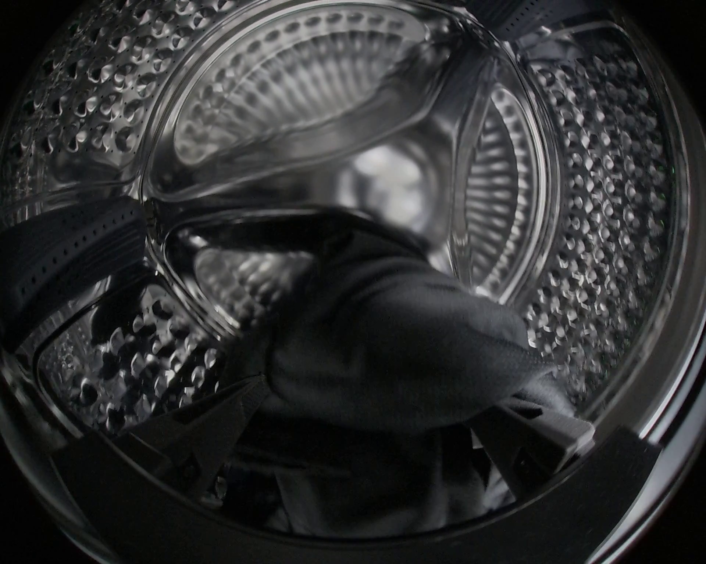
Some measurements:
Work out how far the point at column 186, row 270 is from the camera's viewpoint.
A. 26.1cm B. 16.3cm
B. 16.3cm

